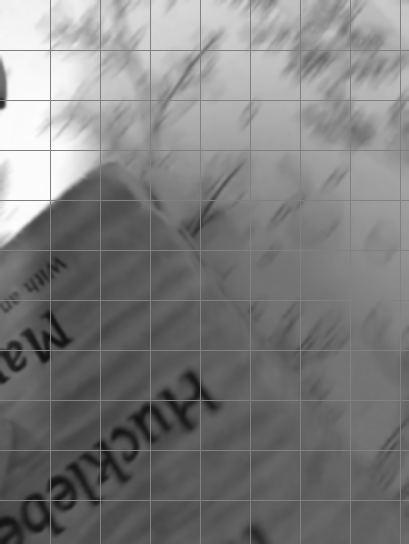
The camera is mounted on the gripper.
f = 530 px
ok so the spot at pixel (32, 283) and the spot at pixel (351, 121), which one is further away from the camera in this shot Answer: the spot at pixel (351, 121)
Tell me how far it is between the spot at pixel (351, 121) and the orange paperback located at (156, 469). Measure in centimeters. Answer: 7.8 centimeters
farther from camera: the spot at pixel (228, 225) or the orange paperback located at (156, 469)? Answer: the spot at pixel (228, 225)
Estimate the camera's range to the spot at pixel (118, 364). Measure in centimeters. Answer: 8.3 centimeters
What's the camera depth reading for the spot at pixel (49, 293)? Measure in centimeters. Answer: 8.6 centimeters
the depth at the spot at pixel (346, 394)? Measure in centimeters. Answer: 9.9 centimeters
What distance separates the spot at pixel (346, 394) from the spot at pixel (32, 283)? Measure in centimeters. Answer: 6.0 centimeters
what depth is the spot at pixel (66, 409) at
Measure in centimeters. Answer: 8.4 centimeters
